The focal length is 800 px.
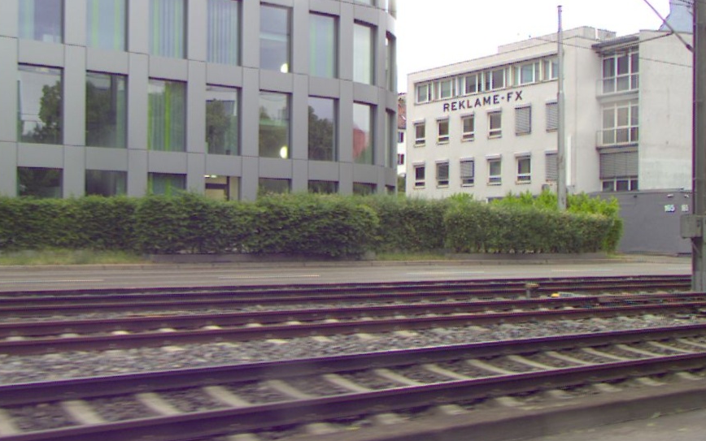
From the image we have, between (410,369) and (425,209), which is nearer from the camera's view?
(410,369)

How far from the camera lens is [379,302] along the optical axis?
499 inches

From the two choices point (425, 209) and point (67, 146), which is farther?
point (425, 209)

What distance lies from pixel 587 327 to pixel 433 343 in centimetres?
258

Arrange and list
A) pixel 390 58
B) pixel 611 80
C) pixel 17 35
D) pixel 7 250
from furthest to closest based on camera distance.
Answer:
pixel 611 80, pixel 390 58, pixel 17 35, pixel 7 250

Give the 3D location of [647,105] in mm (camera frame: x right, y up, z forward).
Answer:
(17316, 6649, 51210)

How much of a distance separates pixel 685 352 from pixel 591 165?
1819 inches

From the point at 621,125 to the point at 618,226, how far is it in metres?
7.89

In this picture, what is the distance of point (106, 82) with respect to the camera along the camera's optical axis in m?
32.8

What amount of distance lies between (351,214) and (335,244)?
3.63 feet

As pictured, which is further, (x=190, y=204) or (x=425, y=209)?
(x=425, y=209)

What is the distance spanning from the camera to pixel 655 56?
51.4 meters

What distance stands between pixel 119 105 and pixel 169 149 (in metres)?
2.49

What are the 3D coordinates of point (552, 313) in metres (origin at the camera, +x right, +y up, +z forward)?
(2.90, -1.33, 12.50)

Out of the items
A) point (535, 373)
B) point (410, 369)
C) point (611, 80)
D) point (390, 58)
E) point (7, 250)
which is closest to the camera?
point (535, 373)

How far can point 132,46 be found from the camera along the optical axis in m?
29.2

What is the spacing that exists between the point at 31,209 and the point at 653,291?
15.6m

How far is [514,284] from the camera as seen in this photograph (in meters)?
17.4

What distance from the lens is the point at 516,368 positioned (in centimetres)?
724

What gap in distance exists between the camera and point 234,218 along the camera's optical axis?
23.5 meters

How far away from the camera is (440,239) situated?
31.2 meters

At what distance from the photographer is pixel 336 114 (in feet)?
117

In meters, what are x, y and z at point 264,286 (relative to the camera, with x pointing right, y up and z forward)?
(-1.75, -1.23, 15.56)
